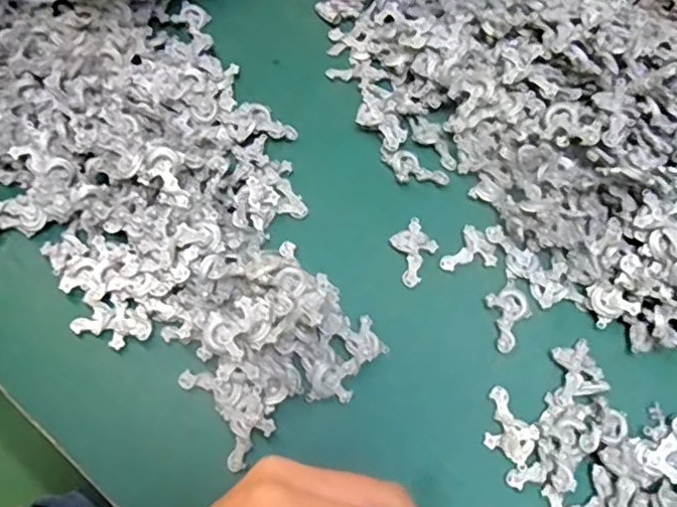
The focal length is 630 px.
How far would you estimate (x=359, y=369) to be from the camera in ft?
1.362

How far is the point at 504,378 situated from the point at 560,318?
0.063 meters

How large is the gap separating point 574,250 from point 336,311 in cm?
17.8

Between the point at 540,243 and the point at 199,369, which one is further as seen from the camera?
the point at 540,243

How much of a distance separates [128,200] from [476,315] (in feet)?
0.827

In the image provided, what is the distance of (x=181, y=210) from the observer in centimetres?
42.3

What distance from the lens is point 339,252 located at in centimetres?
45.7

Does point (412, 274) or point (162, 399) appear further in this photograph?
point (412, 274)

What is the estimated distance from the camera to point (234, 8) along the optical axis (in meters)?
0.561

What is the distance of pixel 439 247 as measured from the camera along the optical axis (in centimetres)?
46.0

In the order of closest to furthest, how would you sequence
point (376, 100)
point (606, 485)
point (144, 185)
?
point (606, 485)
point (144, 185)
point (376, 100)

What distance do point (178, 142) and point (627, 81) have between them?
0.322 m

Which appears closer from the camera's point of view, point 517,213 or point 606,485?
point 606,485

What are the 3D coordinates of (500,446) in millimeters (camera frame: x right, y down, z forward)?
(100, 120, 399)

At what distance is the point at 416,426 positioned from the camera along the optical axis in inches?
15.90

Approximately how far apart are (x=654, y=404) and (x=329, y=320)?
0.218 meters

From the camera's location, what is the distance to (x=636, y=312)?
431 mm

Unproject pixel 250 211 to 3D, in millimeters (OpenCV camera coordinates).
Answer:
(-63, -30, 448)

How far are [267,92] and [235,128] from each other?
5.5 centimetres

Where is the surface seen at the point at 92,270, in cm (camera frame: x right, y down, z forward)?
(-16.9, 1.1, 42.4)

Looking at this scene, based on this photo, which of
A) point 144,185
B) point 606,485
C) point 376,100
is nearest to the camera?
point 606,485

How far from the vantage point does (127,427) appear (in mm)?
403

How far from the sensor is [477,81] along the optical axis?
1.579 feet
